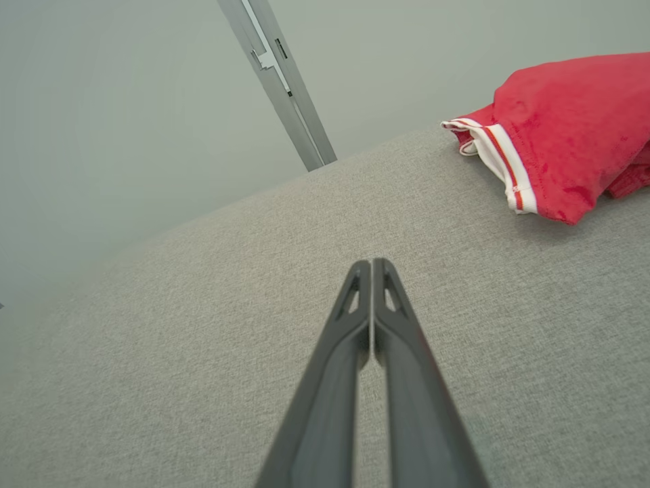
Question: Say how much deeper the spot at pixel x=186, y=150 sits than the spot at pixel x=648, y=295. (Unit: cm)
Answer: That's about 58.6 centimeters.

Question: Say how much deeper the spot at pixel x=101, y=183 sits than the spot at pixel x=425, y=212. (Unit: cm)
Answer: That's about 51.5 centimeters.

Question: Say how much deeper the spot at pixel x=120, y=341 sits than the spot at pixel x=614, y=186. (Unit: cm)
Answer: That's about 11.7 centimeters.

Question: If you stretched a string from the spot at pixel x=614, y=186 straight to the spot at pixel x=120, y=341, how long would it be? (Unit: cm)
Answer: Approximately 40.5 centimeters.

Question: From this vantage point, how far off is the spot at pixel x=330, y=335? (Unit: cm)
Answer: Roughly 7.5 centimeters from the viewpoint.

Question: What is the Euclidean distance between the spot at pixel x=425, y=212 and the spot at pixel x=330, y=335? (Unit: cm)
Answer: 21.7 centimeters

